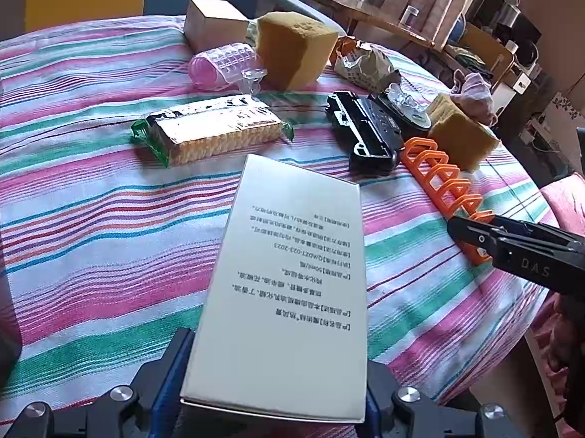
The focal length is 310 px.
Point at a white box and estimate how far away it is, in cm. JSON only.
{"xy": [280, 346], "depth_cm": 8.5}
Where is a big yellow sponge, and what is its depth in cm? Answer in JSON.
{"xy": [294, 45], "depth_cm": 22.5}
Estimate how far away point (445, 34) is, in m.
1.072
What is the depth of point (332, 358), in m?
0.086
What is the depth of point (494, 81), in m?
1.295
